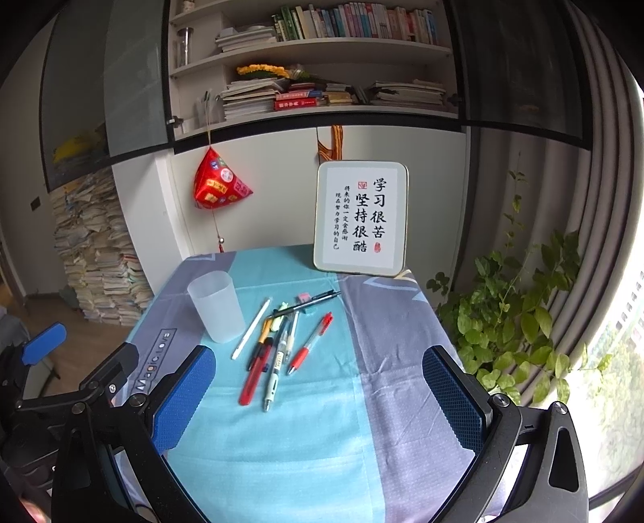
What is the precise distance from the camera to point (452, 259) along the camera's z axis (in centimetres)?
92.6

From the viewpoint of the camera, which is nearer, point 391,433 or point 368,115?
point 391,433

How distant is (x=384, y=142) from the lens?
0.691m

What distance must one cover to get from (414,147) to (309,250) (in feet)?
1.622

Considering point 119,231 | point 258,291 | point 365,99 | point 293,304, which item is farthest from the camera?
point 119,231

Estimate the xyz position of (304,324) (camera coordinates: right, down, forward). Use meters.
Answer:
(-0.026, 0.082, 0.404)

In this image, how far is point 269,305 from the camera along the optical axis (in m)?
0.450

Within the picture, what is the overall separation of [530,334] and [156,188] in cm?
118.3

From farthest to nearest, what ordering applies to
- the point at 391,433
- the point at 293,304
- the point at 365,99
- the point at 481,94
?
the point at 365,99 → the point at 481,94 → the point at 293,304 → the point at 391,433

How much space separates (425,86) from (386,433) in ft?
3.350

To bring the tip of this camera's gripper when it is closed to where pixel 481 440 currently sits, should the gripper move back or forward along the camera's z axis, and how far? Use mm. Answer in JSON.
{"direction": "back", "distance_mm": 76}

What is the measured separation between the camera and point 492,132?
0.590m

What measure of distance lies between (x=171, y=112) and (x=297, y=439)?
0.978 metres

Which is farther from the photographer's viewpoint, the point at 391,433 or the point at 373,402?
the point at 373,402

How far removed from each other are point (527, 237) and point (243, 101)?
979 mm

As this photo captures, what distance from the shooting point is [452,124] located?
0.657 metres

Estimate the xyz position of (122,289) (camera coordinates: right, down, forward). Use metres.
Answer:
(-1.062, 0.080, 1.020)

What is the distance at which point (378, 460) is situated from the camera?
0.205 m

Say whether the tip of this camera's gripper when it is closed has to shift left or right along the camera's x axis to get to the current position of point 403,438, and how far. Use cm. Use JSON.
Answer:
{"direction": "right", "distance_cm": 9.2}

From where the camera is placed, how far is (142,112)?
54.6cm

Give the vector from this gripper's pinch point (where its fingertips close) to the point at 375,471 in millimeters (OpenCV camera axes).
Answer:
(57, 169, 66)

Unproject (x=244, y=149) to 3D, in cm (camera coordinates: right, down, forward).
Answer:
(-23.9, -40.1, 69.3)

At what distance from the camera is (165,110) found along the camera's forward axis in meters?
0.594

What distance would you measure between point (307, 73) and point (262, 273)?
2.420 feet

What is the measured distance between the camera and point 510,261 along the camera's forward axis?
0.481 m

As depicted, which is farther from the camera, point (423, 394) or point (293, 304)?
point (293, 304)

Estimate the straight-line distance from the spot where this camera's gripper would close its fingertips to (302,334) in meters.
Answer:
0.263
